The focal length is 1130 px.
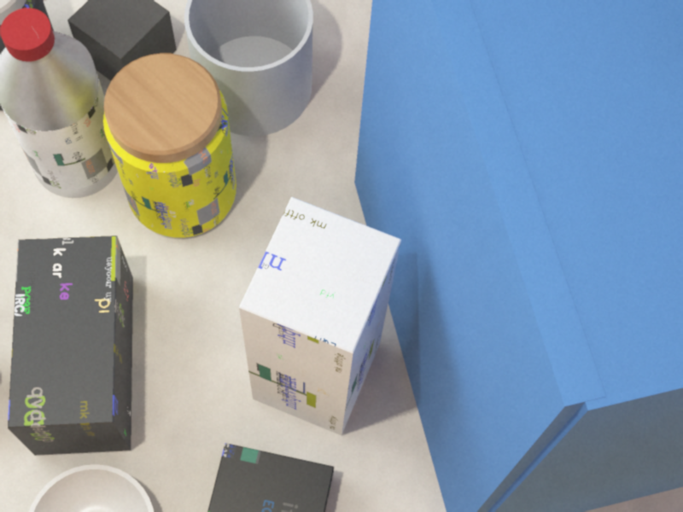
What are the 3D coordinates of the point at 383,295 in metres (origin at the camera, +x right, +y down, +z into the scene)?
(0.024, 0.023, 0.654)

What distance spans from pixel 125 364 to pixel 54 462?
0.081 meters

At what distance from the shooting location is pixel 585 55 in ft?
1.615

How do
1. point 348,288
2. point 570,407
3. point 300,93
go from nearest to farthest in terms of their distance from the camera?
point 570,407 → point 348,288 → point 300,93

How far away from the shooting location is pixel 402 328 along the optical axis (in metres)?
0.767

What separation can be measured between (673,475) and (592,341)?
0.288 metres

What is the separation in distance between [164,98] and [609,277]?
1.174 feet

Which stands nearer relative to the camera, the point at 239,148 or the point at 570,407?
the point at 570,407

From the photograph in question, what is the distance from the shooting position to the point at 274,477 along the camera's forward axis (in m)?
0.729

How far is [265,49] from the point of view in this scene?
2.881 feet

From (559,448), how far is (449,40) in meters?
0.184

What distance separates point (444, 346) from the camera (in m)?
0.638

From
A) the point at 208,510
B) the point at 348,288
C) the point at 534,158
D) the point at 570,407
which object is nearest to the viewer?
the point at 570,407

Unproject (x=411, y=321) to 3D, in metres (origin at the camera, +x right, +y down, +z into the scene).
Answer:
(0.045, 0.042, 0.725)

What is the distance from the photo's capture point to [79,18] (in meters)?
0.826

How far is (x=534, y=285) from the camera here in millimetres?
450

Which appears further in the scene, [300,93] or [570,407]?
[300,93]

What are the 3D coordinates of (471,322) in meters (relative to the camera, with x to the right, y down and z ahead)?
(0.064, 0.033, 0.557)

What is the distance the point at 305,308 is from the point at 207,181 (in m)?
0.179

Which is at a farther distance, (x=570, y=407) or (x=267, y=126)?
(x=267, y=126)

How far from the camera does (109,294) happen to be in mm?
720

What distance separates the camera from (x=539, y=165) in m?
0.471

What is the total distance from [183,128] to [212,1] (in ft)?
0.507
